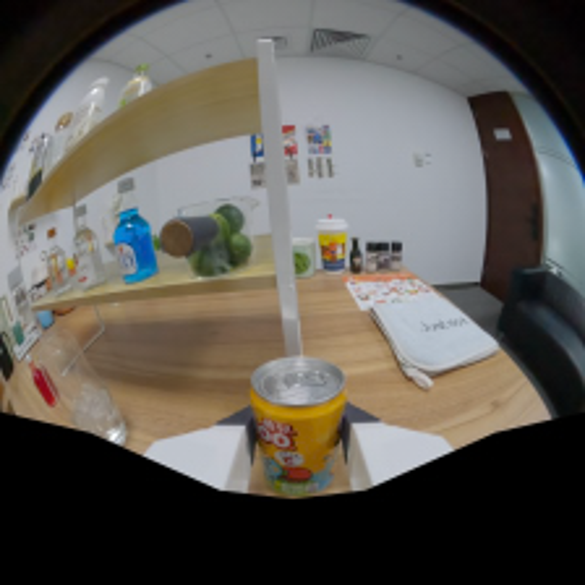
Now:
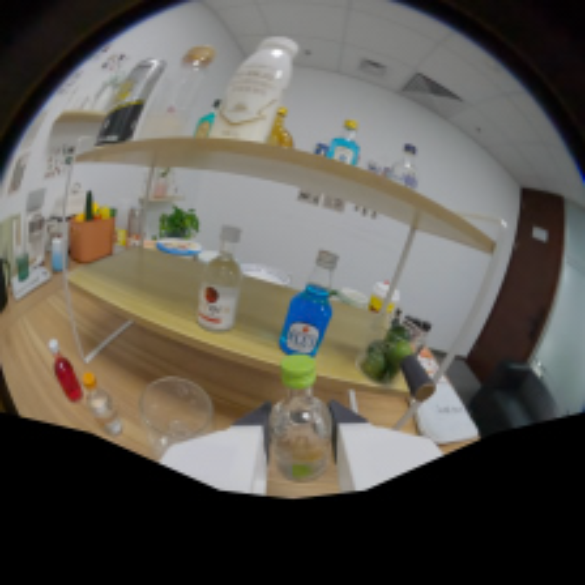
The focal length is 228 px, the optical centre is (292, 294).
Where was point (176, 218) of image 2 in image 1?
hidden
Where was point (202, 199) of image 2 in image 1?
hidden
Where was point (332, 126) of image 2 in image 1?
hidden
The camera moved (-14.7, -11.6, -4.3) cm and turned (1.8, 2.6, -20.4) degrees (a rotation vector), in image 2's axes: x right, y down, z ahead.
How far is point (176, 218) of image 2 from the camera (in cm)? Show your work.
In image 1: hidden, so can't triangulate
Depth by eye ≈ 125.9 cm
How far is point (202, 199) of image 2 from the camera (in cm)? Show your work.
In image 1: hidden, so can't triangulate
Depth by eye ≈ 189.1 cm
